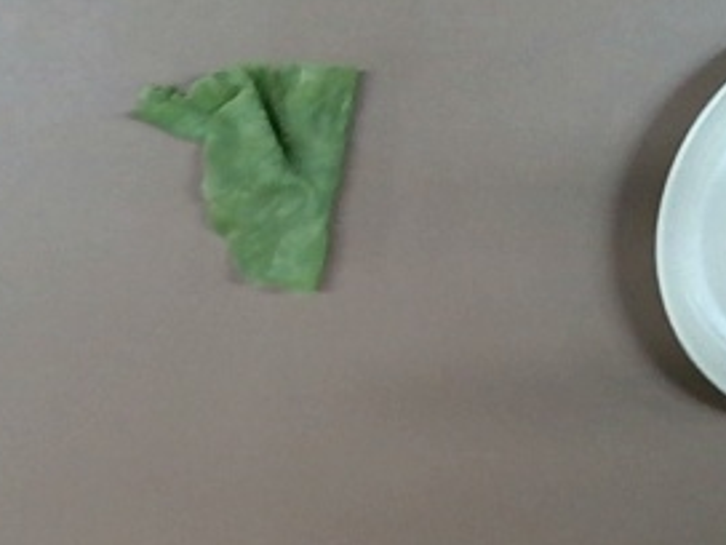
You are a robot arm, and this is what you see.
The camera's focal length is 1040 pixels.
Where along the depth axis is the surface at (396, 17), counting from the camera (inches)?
Approximately 20.0 inches.

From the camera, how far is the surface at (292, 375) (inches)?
Estimated at 20.9 inches.

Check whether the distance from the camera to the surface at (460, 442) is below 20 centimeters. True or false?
False

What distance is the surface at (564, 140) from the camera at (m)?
The camera is 0.522 meters from the surface at (564, 140).

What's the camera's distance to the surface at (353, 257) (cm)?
Somewhere near 52.3 centimeters.

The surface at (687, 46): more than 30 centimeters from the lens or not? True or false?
True

